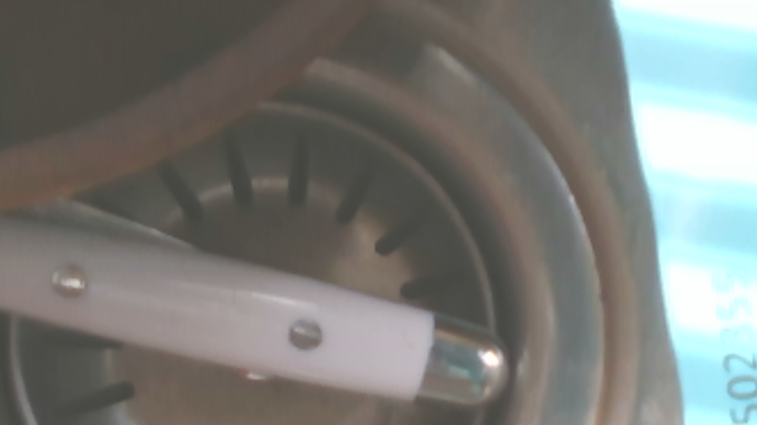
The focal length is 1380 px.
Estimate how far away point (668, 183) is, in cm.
21.3
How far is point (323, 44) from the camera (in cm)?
16.8
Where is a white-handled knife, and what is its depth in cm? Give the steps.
Position in the image: (216, 311)
Endpoints: (140, 349), (171, 239)
Span in pixels = √((171 − 140)² + (349 − 239)²) = 114 px
Physical span ≈ 1.7 cm
Distance from the camera = focal length × physical span ÷ span in pixels = 1380 × 1.7 ÷ 114 = 20.6 cm
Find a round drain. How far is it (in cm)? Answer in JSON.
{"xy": [248, 403], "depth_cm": 22.1}
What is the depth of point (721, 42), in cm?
21.3
